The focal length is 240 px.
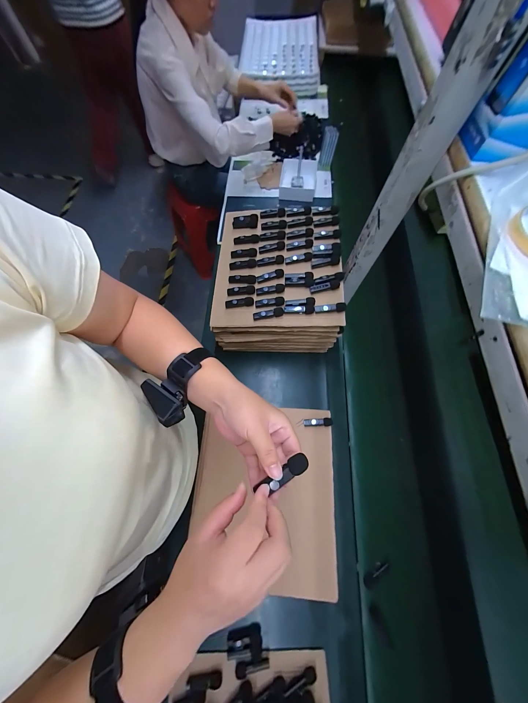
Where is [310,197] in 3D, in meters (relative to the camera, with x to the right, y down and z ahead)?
(0.164, -0.546, 0.847)

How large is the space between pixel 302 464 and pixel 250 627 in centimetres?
48.2

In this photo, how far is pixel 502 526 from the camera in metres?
0.543

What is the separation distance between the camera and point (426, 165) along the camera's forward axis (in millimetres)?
321

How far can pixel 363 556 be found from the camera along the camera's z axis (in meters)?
0.529

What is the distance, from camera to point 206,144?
0.787 meters

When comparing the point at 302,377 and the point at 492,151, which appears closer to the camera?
the point at 492,151

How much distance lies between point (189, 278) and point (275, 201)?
901 mm

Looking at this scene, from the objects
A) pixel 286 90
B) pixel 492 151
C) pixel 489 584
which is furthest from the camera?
pixel 286 90

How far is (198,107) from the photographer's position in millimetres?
742

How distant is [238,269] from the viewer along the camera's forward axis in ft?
1.907

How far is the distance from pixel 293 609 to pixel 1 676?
21.01 inches

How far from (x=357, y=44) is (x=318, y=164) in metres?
0.695

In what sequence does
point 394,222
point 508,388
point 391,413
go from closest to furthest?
point 508,388, point 394,222, point 391,413

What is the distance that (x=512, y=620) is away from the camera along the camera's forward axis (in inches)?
17.46

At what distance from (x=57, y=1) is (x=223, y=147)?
149.5cm

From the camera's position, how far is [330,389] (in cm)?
64.4

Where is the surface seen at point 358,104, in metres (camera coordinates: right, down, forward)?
(0.412, -1.078, 1.041)

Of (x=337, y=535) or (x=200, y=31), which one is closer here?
(x=337, y=535)

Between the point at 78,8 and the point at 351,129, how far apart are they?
1539 mm

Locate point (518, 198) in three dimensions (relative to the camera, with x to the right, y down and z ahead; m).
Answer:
(0.271, -0.164, 0.254)

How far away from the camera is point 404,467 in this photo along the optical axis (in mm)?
686
